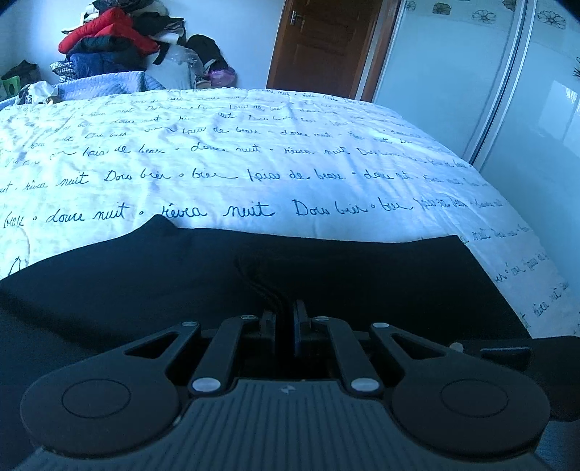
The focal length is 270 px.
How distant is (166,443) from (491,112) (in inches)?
40.37

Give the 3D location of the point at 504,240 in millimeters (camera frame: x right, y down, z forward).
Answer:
(308, -7, 300)

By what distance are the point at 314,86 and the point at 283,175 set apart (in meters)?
2.285

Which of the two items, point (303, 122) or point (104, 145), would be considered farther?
point (303, 122)

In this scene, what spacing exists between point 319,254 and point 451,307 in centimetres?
11.7

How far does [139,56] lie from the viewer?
4.099 ft

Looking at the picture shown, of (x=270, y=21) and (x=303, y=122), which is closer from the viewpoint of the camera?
(x=303, y=122)

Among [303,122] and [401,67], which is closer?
[303,122]

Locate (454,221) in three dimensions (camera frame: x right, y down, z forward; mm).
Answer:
(212, -30, 303)

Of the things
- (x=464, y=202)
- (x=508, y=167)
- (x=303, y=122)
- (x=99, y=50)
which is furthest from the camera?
(x=99, y=50)

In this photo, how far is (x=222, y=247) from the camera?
0.625 ft

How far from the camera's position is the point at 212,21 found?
158.4cm

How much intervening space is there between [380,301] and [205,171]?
0.717 feet

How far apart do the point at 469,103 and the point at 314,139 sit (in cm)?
76.4

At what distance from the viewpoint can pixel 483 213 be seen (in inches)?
13.33

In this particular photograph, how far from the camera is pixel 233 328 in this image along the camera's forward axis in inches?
3.58

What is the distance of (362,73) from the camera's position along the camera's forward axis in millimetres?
2087

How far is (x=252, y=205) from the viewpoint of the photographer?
24.9 cm

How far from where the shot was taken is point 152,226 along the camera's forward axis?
0.624 ft

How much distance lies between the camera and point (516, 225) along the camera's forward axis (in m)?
0.339

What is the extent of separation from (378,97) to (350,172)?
1201mm

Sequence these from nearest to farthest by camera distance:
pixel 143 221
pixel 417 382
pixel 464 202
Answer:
1. pixel 417 382
2. pixel 143 221
3. pixel 464 202

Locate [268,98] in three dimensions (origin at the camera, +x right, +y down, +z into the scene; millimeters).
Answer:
(-45, -324, 538)
